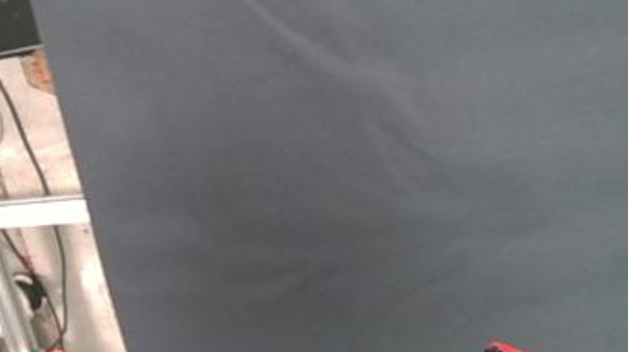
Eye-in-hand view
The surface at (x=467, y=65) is 0.0 centimeters above the table.
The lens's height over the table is 23.8 centimeters.
